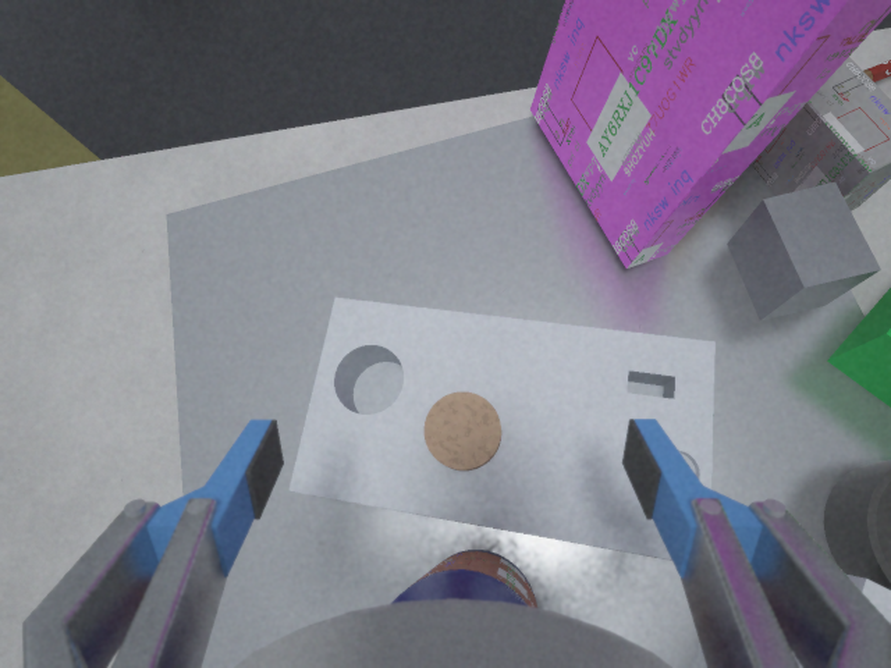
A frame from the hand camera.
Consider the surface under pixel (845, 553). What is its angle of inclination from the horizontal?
88°.

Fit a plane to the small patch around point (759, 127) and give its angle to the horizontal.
90°.

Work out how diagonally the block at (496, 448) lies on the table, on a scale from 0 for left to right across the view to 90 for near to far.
9°.

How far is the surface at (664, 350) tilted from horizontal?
0°.

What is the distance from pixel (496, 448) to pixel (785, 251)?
177 mm.

